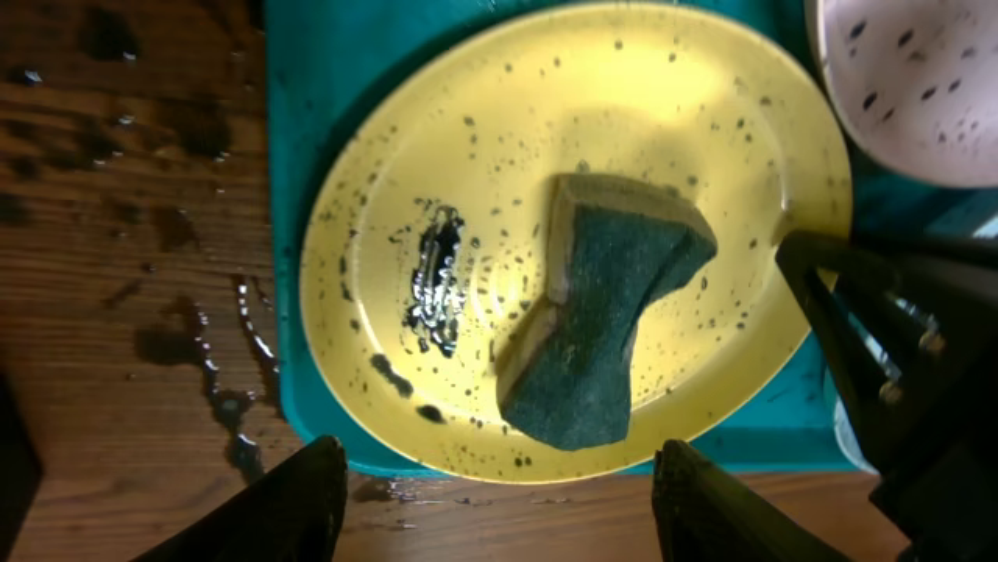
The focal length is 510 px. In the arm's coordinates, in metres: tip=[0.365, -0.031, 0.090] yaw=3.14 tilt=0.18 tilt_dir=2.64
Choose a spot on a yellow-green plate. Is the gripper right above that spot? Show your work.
Yellow-green plate: pixel (646, 92)
Going straight down, the gripper lands at: (456, 246)
Error right in the picture ≈ 0.058 m
Error up in the picture ≈ 0.049 m
Picture right, in the arm's axes = (cos(yaw), sin(yaw)) = (cos(3.14), sin(3.14)) = (-1.000, 0.002)
Picture up, in the arm's axes = (-sin(yaw), cos(yaw)) = (-0.002, -1.000)
Move = error right · picture right + error up · picture up = 0.058 · (-1.000, 0.002) + 0.049 · (-0.002, -1.000) = (-0.058, -0.049) m
Target = tip + move = (0.365, -0.031) + (-0.058, -0.049) = (0.307, -0.080) m
Distance to move = √((-0.058)² + (-0.049)²) = 0.076 m
Lined up (within 0.02 m)? 0.076 ≥ 0.02, so no
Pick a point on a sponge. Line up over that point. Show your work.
Sponge: pixel (632, 242)
Going straight down, the gripper lands at: (456, 246)
Error right in the picture ≈ 0.049 m
Error up in the picture ≈ 0.012 m
Picture right, in the arm's axes = (cos(yaw), sin(yaw)) = (cos(3.14), sin(3.14)) = (-1.000, 0.002)
Picture up, in the arm's axes = (-sin(yaw), cos(yaw)) = (-0.002, -1.000)
Move = error right · picture right + error up · picture up = 0.049 · (-1.000, 0.002) + 0.012 · (-0.002, -1.000) = (-0.049, -0.012) m
Target = tip + move = (0.365, -0.031) + (-0.049, -0.012) = (0.316, -0.043) m
Distance to move = √((-0.049)² + (-0.012)²) = 0.050 m
Lined up to begin with (within 0.02 m)? 0.050 ≥ 0.02, so no
